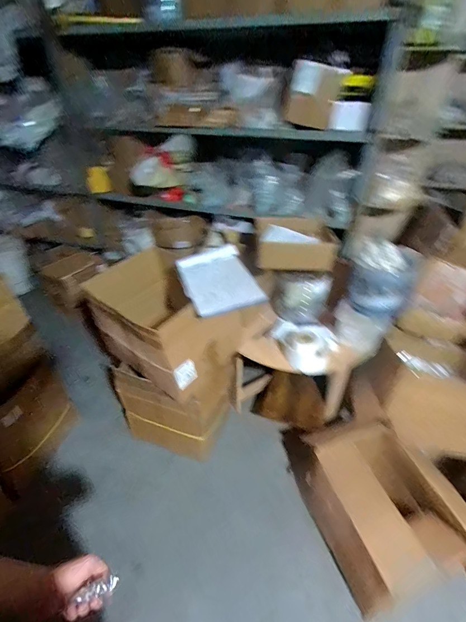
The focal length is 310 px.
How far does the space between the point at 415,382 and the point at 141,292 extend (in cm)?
133.1

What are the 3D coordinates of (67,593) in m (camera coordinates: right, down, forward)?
(-0.260, 0.444, 0.495)

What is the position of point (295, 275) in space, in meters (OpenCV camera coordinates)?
(0.262, -0.148, 1.311)

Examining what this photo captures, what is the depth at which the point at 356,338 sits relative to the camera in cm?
125.9

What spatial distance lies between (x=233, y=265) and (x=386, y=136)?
88.6 centimetres

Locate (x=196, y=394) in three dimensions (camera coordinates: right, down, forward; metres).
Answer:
(-0.141, 0.320, 1.216)

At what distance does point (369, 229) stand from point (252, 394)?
104.4 centimetres

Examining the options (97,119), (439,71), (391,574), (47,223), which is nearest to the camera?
(391,574)

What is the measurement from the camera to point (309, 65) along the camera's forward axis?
122.8 cm

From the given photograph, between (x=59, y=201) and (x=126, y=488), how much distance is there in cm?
164.2

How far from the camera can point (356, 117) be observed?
1344 mm

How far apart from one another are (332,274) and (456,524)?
2.969ft

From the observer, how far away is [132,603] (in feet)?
3.556

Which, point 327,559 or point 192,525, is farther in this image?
point 192,525

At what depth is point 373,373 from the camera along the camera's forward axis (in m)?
1.319

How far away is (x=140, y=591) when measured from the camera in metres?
1.116

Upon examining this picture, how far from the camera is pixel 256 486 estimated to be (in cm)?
138.0

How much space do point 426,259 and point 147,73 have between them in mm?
1537

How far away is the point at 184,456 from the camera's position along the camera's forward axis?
4.757ft

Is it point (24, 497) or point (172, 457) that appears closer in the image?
point (24, 497)

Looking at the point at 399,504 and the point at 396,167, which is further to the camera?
the point at 396,167

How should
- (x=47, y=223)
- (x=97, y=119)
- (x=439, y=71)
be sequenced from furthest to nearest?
(x=47, y=223)
(x=97, y=119)
(x=439, y=71)

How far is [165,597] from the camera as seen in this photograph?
3.596 ft
